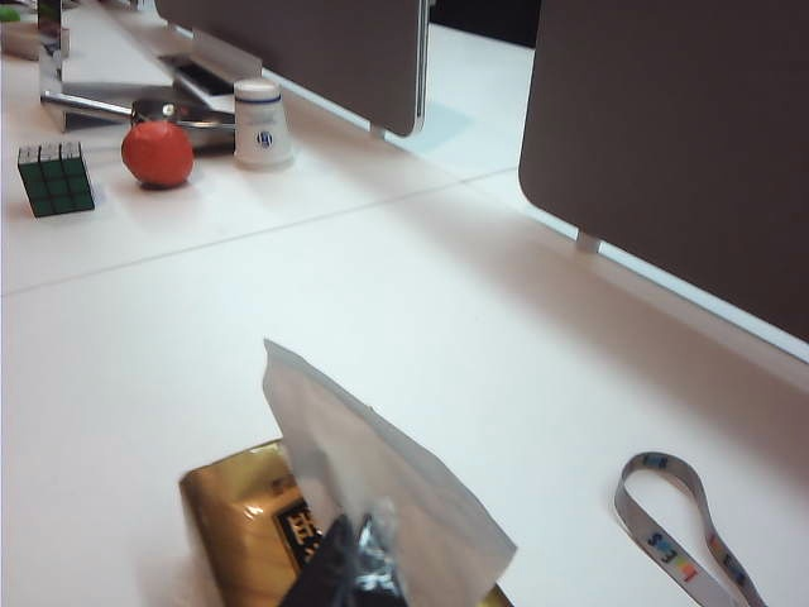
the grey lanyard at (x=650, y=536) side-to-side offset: right 133 millimeters
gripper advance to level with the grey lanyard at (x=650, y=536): 138 millimeters
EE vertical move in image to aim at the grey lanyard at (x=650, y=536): down
